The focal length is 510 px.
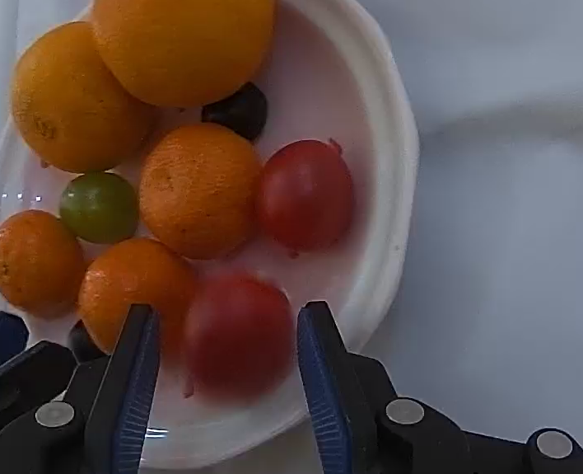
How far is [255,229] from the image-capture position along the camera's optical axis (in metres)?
0.161

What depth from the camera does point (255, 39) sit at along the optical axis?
0.148 meters

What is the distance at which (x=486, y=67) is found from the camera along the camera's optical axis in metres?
0.136

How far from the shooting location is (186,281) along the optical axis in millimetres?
162

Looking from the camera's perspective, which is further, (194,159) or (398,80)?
(194,159)

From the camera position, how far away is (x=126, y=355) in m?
0.096

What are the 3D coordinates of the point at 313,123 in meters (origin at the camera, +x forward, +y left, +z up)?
(0.165, -0.008, 0.037)

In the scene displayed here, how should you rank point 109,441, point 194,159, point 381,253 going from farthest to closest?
point 194,159 → point 381,253 → point 109,441

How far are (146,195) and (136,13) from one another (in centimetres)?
5.9

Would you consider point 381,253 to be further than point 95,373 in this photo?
Yes

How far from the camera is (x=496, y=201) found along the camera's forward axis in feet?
0.436

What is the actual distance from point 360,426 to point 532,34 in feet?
0.387

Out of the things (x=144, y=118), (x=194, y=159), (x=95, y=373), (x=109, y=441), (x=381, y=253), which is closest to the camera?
(x=109, y=441)

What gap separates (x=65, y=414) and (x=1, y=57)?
25.0 cm

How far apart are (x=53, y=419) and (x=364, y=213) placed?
3.86 inches

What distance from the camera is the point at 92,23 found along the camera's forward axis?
151 millimetres

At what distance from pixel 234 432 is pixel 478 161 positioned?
0.105m

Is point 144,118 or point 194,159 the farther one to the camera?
point 144,118

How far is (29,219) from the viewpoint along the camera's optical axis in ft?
0.600

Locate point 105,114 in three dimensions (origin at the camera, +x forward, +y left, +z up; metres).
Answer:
(0.171, 0.067, 0.044)

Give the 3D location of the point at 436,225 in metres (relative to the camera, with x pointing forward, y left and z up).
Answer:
(0.141, -0.041, 0.003)

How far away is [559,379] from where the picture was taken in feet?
0.388
